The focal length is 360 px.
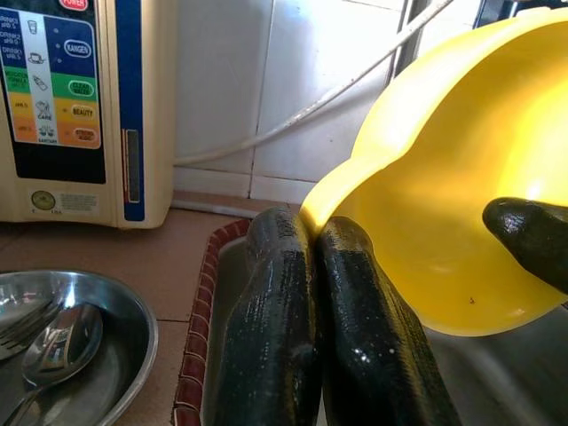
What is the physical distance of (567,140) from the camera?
144mm

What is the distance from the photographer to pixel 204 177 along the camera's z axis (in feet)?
1.640

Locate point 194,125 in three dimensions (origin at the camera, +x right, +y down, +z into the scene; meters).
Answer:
(-0.122, -0.115, 0.473)

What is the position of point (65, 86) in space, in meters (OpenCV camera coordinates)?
(-0.179, -0.101, 0.286)

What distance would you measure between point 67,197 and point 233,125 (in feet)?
0.751

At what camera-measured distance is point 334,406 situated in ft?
0.203

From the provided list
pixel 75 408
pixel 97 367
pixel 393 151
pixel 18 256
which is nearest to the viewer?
pixel 393 151

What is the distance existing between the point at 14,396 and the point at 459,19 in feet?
1.886

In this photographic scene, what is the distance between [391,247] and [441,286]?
0.029 m

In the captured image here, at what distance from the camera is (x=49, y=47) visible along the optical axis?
10.76 inches

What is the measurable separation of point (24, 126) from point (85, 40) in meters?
0.089

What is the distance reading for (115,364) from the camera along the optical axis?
0.215m

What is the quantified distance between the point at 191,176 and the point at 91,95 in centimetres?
21.2

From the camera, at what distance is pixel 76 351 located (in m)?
0.218

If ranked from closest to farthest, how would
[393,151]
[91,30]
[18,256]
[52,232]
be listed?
[393,151]
[91,30]
[18,256]
[52,232]

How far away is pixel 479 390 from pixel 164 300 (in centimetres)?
41.9

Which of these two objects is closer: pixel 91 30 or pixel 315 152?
pixel 91 30

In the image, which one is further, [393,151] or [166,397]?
[166,397]

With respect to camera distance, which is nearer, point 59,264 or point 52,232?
point 59,264

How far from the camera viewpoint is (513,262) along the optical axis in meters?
0.159

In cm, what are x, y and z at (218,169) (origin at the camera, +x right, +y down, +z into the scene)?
(-9.5, -6.0, 50.0)

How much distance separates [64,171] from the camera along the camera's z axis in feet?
1.020

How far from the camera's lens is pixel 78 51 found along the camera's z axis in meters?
0.278
